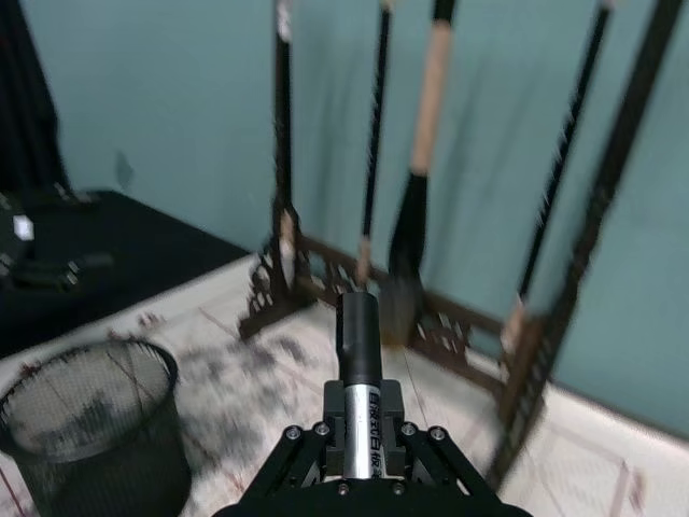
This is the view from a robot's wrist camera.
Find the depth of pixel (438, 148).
Measured from the camera, pixel (438, 148) is 39 cm away.
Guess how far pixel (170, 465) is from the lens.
Pixel (170, 465) lies at roughly 25 cm from the camera.
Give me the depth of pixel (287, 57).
Seen from the camera, pixel (287, 57) lies at a depth of 31 cm.
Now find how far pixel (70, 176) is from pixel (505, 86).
Taking depth into account, pixel (505, 86) and pixel (70, 176) are 91 cm apart.
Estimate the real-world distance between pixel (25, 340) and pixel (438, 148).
The distance of pixel (25, 340) from pixel (438, 148) is about 43 cm.
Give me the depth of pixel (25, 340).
The scene depth at pixel (25, 340) is 40 cm.
